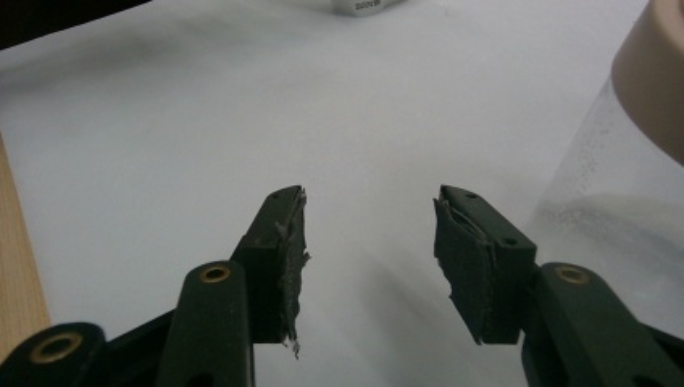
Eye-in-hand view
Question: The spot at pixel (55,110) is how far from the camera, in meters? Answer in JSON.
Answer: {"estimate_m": 0.237}

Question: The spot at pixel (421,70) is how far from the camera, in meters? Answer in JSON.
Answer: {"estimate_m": 0.229}

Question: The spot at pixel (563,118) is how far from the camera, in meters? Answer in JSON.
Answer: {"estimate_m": 0.189}

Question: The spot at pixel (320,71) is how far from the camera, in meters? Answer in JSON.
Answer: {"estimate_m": 0.238}

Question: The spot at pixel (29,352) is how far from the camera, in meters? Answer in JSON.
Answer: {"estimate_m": 0.052}

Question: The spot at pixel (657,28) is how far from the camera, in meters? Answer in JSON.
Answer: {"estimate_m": 0.068}

